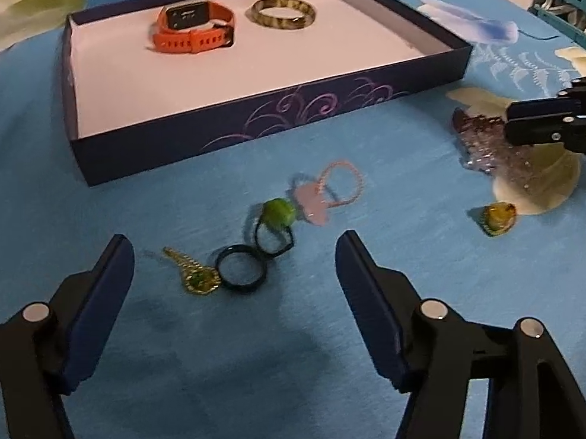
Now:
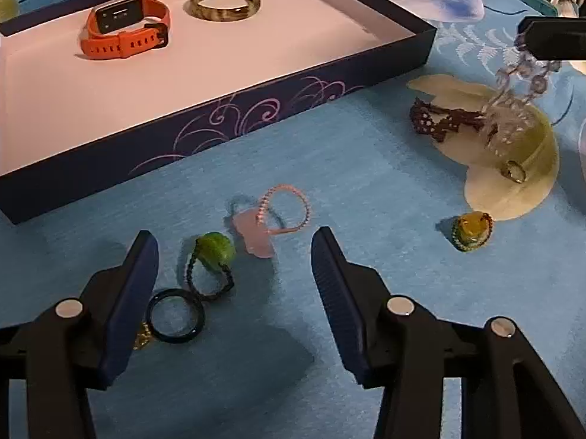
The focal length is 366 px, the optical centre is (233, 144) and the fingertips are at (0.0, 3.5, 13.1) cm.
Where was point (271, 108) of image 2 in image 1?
[329, 102]
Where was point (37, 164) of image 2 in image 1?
[122, 129]
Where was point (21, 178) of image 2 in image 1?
[107, 140]
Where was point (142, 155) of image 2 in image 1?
[215, 132]
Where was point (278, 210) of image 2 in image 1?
[333, 187]
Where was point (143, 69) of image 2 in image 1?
[211, 64]
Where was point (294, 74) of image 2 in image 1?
[349, 74]
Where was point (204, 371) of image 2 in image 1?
[262, 318]
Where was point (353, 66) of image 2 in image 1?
[399, 72]
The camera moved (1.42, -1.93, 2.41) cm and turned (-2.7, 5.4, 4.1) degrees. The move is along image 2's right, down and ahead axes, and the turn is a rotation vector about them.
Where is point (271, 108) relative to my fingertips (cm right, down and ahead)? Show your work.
In image 1: (329, 102)
Lens distortion: small
With the camera's turn undone = (329, 102) rotated by (2.7, -5.4, -4.1) degrees = (290, 80)
Disparity in y = 80 - 108 = -28 px
Pixels from centre = 80 - 144 = -64 px
Depth = (focal length × move down - pixels from centre × move ahead) / disparity = (366 × (-1.93) - (-64) × 2.41) / (-28) = (-706.38 - (-154.24)) / (-28) = -552.14 / (-28) = 19.7 cm
Right of the camera = (x - centre x) × depth / focal length = (271 - 233) × 19.7 / 366 = 2.0 cm
Down from the camera = (y - centre y) × depth / focal length = (108 - 144) × 19.7 / 366 = -1.9 cm
Offset = (right, down, depth) - fingertips = (2.0, -1.9, 19.7) - (0.0, 3.5, 13.1) = (2.0, -5.4, 6.6) cm
Between the fingers? no
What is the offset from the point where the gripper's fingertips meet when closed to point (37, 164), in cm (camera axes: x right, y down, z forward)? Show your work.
In image 1: (122, 129)
Lens distortion: too large to triangulate
Estimated depth ≈ 13.7 cm
Right of the camera ≈ -8.2 cm
Down from the camera ≈ 0.8 cm
Offset = (right, down, depth) - fingertips = (-8.2, 0.8, 13.7) - (0.0, 3.5, 13.1) = (-8.2, -2.7, 0.6) cm
Between the fingers? no
